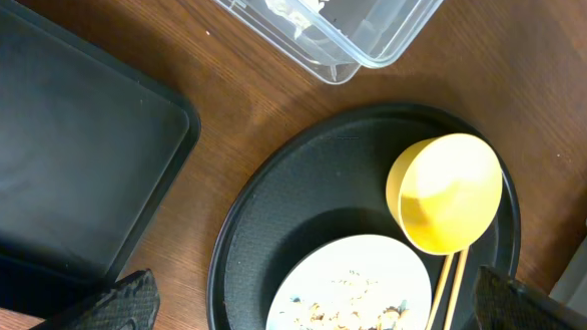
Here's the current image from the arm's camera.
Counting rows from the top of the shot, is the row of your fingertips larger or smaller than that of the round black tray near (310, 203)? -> Larger
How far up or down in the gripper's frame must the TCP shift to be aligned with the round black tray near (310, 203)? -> Down: 9.7 centimeters
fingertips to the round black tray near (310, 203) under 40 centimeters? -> Yes
